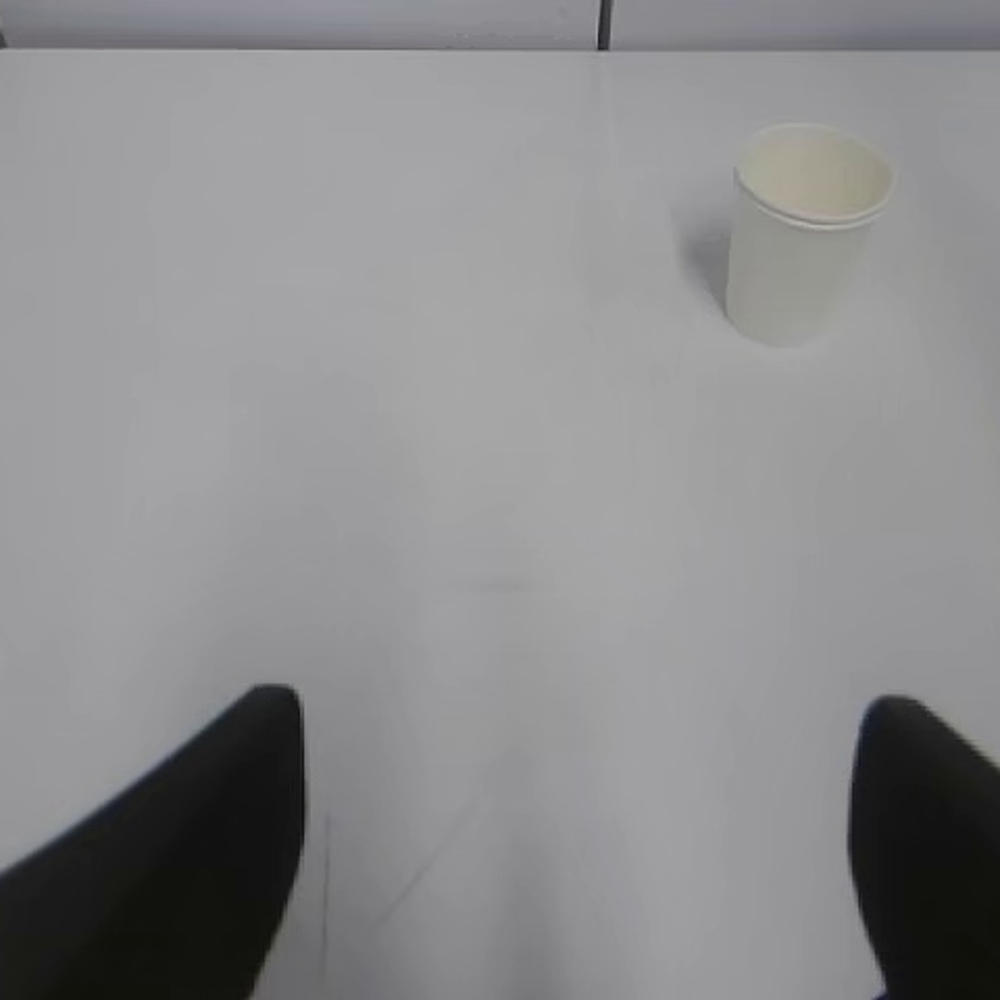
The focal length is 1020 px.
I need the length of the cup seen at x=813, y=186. The overall length of the cup seen at x=813, y=186 works out to 10cm.
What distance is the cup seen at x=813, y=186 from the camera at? The cup seen at x=813, y=186 is at a depth of 49cm.
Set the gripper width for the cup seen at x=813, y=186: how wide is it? From the image, the width of the cup seen at x=813, y=186 is estimated at 6cm.
